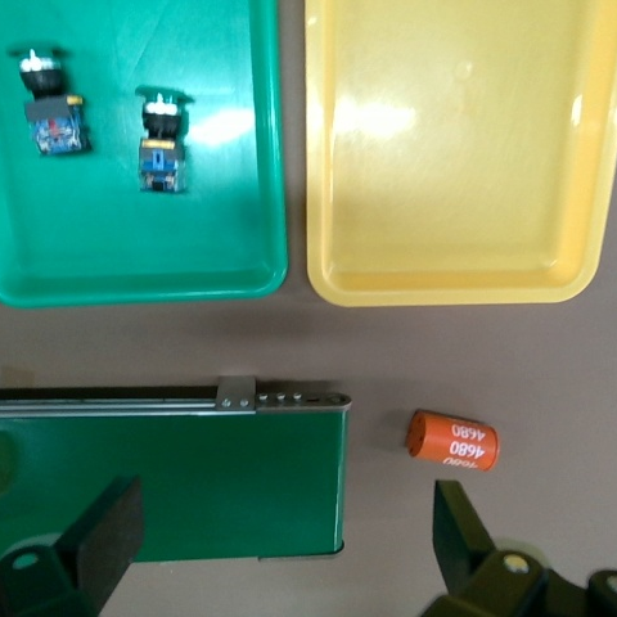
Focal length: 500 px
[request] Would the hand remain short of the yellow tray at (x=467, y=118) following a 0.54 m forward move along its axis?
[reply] no
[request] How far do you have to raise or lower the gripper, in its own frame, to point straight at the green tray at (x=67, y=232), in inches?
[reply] up by 3.8
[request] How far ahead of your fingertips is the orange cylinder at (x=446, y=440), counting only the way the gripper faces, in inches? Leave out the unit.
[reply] 12.2
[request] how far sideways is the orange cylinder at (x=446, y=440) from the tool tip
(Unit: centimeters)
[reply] right by 13.2
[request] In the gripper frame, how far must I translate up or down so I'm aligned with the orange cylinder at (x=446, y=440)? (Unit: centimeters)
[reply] down by 10.4
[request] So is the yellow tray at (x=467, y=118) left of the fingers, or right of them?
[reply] right
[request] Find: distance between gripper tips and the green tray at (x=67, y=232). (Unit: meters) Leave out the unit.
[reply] 0.359
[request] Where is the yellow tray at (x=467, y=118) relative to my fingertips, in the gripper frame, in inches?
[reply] right by 5.3, up by 7.6, forward by 11.3
